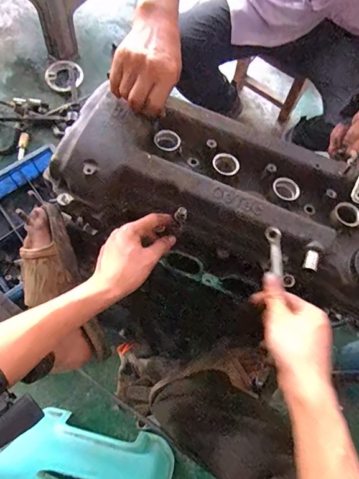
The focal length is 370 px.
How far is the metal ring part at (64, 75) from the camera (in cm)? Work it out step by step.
Edge pixels: (44, 77), (83, 77)
True span ≈ 12.7 cm
Span in the image = 83 - 44 = 39 px
Depth = focal length * true span / span in the image = 370 * 12.7 / 39 = 120.5 cm
